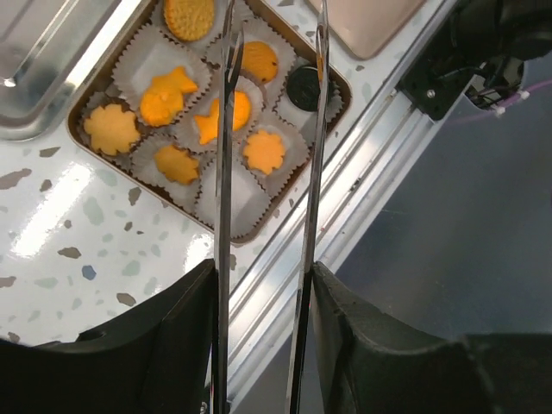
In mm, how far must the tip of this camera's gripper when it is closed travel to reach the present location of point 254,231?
184

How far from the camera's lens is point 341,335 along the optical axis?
2.91 inches

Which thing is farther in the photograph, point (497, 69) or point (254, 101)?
point (497, 69)

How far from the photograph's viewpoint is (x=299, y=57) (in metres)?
0.324

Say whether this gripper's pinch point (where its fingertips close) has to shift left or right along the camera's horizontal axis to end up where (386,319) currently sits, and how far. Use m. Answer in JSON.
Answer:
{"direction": "right", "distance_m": 0.035}

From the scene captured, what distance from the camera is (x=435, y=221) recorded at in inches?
16.73

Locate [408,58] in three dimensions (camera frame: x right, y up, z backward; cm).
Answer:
(14.3, 17.1, -37.7)

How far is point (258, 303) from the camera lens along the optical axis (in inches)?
15.15

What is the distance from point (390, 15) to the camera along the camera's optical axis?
36.3 centimetres

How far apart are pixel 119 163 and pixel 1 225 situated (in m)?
0.126

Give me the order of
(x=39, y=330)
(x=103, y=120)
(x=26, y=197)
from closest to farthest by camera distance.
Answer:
(x=103, y=120), (x=26, y=197), (x=39, y=330)

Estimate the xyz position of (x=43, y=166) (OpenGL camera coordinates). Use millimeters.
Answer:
(-218, 39, -304)

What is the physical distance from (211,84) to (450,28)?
0.899ft

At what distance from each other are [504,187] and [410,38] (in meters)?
0.235

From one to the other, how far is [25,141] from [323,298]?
1.054 ft

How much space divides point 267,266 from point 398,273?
6.72 inches

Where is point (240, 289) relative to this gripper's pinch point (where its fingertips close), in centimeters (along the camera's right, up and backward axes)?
(-3.8, -6.5, -22.9)

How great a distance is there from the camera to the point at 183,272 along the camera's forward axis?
0.358 meters

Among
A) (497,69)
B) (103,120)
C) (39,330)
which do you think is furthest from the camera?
(497,69)

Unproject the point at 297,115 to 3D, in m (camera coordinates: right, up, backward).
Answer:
(0.017, 0.100, -0.354)

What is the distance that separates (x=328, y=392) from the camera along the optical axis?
90 millimetres

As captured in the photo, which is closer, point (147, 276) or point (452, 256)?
point (147, 276)

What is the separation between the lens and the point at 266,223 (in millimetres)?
321

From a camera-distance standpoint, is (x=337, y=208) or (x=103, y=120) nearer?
(x=103, y=120)

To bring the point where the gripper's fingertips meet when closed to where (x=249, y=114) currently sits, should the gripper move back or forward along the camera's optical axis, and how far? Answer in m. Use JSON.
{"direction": "forward", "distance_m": 0.179}

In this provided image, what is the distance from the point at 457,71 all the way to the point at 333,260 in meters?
0.254

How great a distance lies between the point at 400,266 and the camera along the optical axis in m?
0.423
